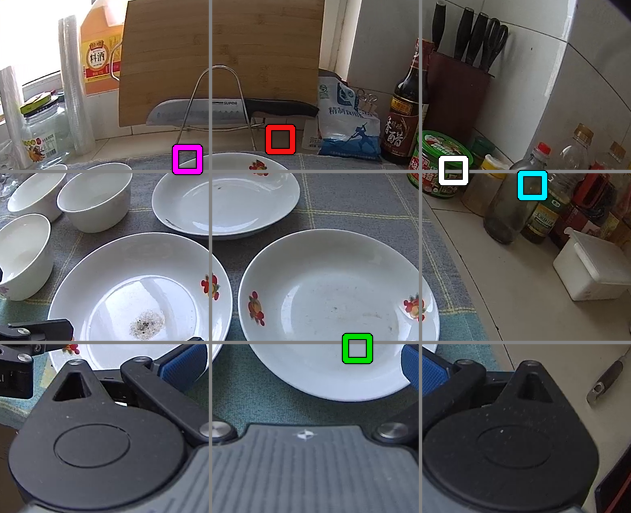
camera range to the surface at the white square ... 43.4 cm
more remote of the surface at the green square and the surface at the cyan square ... the surface at the cyan square
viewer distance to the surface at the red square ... 54.1 cm
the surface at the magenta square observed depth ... 44.1 cm
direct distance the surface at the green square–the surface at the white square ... 33.4 cm
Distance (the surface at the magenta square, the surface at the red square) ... 18.4 cm
